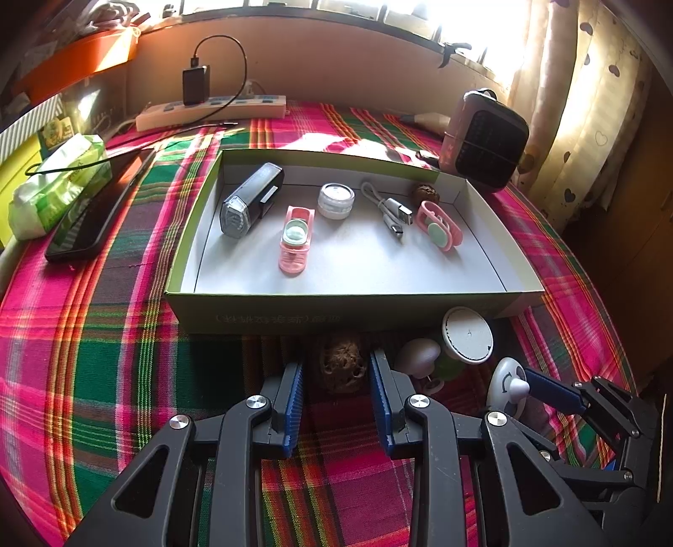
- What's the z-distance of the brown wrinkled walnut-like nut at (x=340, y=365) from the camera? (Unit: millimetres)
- about 110 mm
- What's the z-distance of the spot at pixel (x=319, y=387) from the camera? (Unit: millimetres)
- about 118 mm
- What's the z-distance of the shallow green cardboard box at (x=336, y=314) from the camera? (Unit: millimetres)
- about 121 mm
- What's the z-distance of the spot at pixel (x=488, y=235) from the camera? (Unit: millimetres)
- about 210 mm
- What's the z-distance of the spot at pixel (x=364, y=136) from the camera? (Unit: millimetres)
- about 345 mm
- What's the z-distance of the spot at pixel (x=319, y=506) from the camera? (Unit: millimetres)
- about 85 mm
